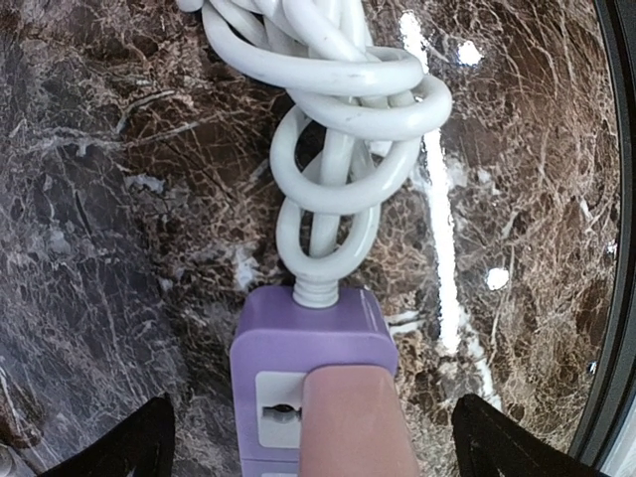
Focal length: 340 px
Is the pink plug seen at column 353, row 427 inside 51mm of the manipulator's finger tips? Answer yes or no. yes
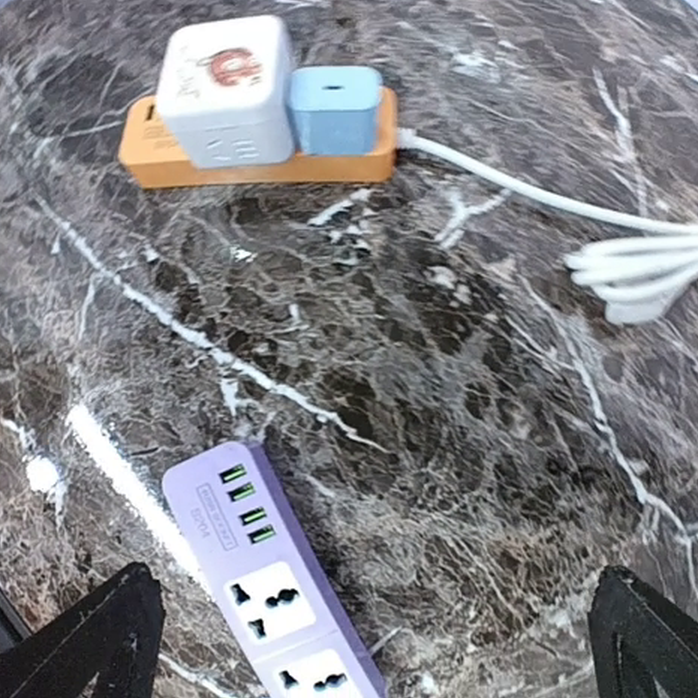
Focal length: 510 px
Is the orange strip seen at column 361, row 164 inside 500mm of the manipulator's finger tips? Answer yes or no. yes
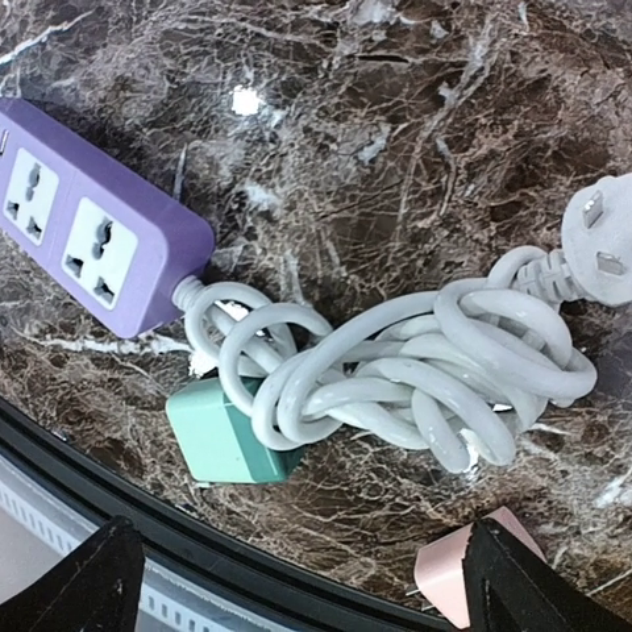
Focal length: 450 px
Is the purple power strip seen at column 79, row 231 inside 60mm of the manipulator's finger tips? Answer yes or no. no
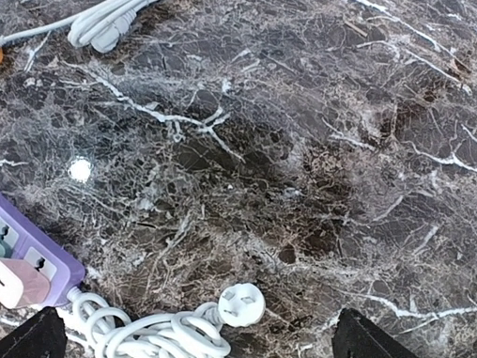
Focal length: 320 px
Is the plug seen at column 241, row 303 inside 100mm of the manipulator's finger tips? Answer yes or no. no
